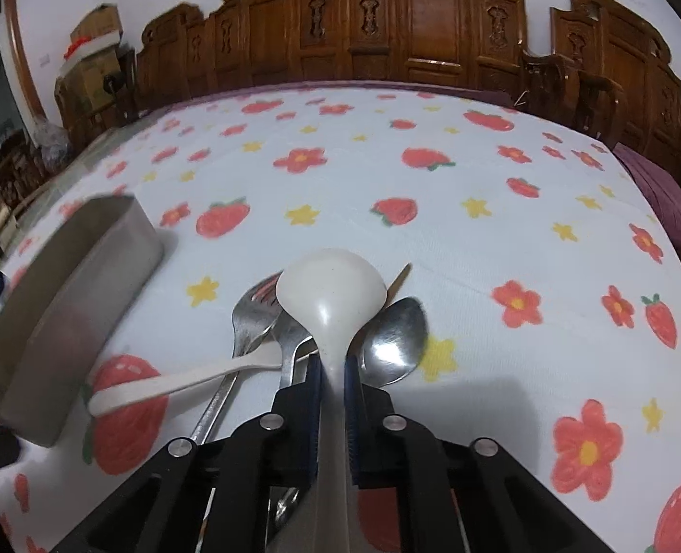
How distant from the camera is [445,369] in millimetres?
134

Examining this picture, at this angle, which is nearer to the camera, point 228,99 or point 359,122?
point 359,122

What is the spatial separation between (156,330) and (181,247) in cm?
7.8

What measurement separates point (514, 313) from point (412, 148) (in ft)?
0.688

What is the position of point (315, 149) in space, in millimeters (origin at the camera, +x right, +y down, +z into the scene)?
(-27, -139, 301)

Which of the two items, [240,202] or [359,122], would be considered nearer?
[240,202]

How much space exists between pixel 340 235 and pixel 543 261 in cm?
14.7

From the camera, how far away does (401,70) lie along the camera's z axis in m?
0.903

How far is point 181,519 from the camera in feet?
0.137

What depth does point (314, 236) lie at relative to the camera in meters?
0.205

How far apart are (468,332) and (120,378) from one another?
0.694 ft

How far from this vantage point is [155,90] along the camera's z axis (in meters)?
1.286

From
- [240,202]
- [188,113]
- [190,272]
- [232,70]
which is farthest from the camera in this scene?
[232,70]

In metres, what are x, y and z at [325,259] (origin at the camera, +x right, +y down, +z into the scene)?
(-0.007, -0.008, 0.147)

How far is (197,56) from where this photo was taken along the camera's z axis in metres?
1.101

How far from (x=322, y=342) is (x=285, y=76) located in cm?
132.6

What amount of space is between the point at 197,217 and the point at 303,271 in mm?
155

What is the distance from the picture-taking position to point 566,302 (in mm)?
150

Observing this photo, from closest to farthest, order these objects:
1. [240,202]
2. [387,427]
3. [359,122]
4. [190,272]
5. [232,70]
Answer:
[387,427]
[190,272]
[240,202]
[359,122]
[232,70]

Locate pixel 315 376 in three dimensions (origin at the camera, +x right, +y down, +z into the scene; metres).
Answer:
(-0.009, 0.036, 0.102)

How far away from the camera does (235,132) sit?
38.0cm

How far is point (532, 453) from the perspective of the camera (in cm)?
9.9

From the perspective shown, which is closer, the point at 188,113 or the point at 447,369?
the point at 447,369
